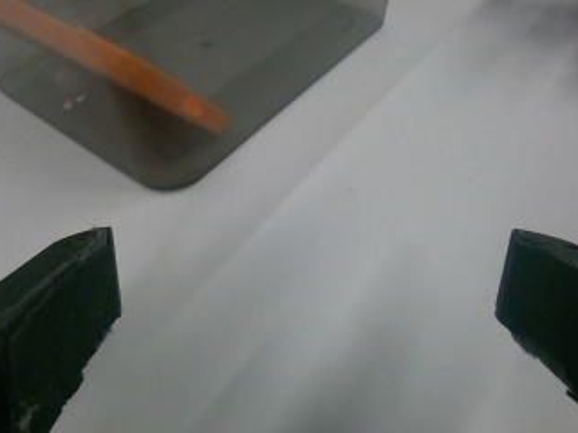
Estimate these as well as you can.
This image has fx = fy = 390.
Question: What's the length of the vector from the surface at (x=499, y=246) to the surface at (x=351, y=377) (mm)? No need to be exact.
Answer: Approximately 92 millimetres.

Question: what's the gap in depth from the surface at (x=512, y=211) to the surface at (x=439, y=18)
Use mm. No need to be exact.
Answer: About 112 millimetres.

Question: The surface at (x=345, y=249) is how far from the camera (mm)? No need to be exact.
Answer: 172 millimetres or so.

Question: Tell me the distance from the viewpoint to the surface at (x=179, y=107). Use mm. No need to be exact.
Answer: 158 millimetres or so.

Question: Give the 3D distance separating the surface at (x=439, y=18) and the surface at (x=345, y=249). Use mm. No need to be exact.
Answer: Approximately 228 millimetres.

Question: Which is the more faraway one, the surface at (x=499, y=246) or the surface at (x=425, y=345)?
Answer: The surface at (x=499, y=246), I'd say.

